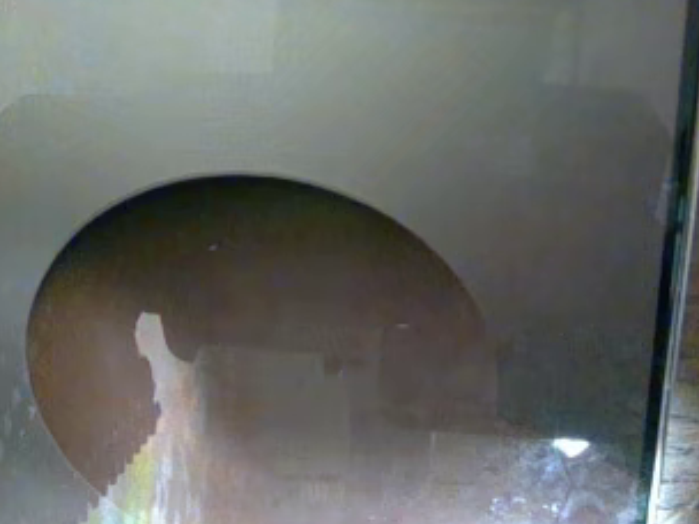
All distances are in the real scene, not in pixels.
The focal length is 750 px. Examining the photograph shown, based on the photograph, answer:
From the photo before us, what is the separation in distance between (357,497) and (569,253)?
3.5 centimetres

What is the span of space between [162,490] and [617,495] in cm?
4.9

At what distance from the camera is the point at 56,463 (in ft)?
0.261

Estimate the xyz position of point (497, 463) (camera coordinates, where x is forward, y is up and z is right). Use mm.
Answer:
(77, -21, 15)

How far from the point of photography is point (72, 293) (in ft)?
0.228

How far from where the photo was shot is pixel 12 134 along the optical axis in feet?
0.204

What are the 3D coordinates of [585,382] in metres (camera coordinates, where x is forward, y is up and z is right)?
(0.072, -0.012, 0.023)

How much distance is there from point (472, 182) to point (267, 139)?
17 mm

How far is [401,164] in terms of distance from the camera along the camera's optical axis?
6.2cm

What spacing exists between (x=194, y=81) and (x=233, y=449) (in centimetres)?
3.9

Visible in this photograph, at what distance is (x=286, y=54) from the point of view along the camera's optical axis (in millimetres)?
58

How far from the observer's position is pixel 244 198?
0.064m

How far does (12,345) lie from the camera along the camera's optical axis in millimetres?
73

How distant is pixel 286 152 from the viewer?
0.062 m

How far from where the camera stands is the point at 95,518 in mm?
84

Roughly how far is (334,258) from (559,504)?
38 millimetres

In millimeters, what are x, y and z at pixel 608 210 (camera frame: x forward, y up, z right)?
(63, 4, 22)

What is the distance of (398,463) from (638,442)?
0.024m
